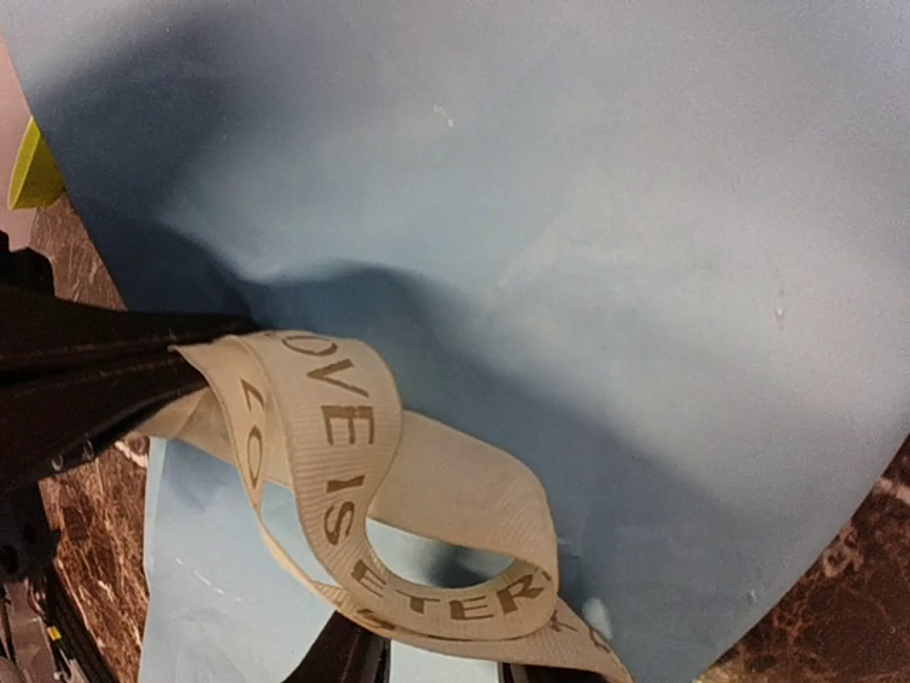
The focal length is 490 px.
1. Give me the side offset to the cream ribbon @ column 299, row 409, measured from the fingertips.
left: 2.3 centimeters
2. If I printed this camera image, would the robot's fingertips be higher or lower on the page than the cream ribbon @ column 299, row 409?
lower
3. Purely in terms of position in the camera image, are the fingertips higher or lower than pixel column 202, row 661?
higher
